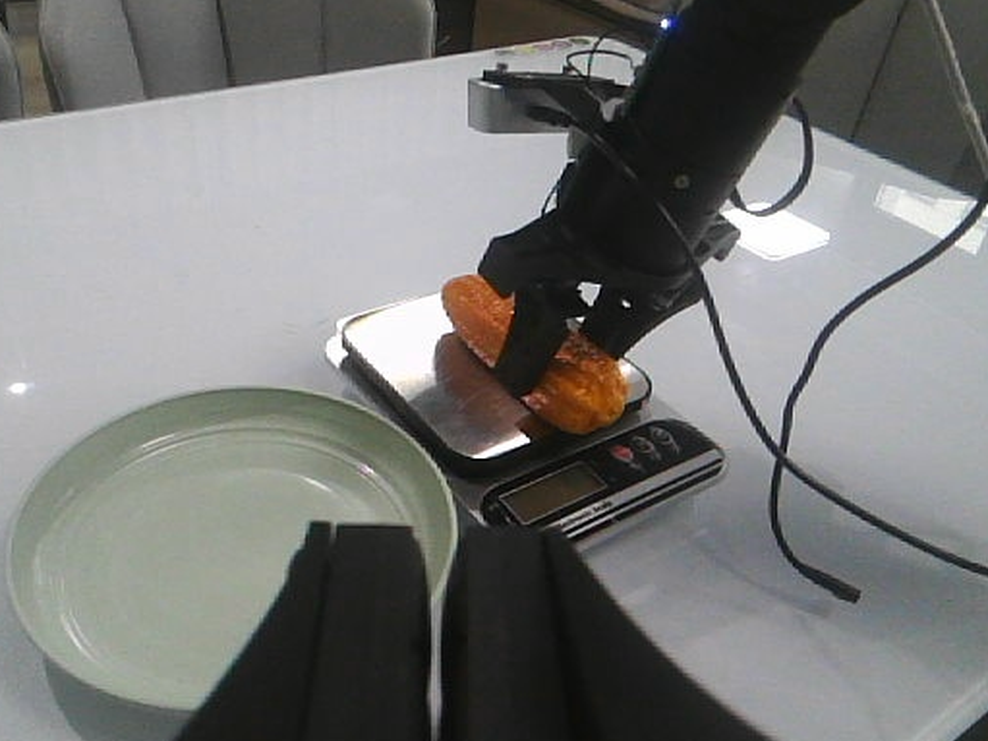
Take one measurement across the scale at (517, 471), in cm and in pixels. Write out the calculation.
Physical size ≈ 20.7 cm
Edge pixels: (335, 365), (695, 490)
Size in the image = √((695 − 335)² + (490 − 365)²) = 381 px
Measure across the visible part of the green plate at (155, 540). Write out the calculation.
Physical size ≈ 19.3 cm
Edge pixels: (24, 623), (416, 445)
Size in the image = √((416 − 24)² + (623 − 445)²) = 431 px
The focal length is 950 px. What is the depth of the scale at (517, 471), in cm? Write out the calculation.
Distance = focal length × physical size / size in the image = 950 × 20.7 / 381 = 51.6 cm
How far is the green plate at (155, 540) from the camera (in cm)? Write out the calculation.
Distance = focal length × physical size / size in the image = 950 × 19.3 / 431 = 42.5 cm
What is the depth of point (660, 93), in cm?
38.0
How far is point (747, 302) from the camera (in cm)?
68.2
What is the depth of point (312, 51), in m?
1.253
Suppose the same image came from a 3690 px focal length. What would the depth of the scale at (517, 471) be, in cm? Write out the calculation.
Distance = focal length × physical size / size in the image = 3690 × 20.7 / 381 = 200.5 cm
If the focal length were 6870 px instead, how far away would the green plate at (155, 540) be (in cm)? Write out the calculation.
Distance = focal length × physical size / size in the image = 6870 × 19.3 / 431 = 307.6 cm
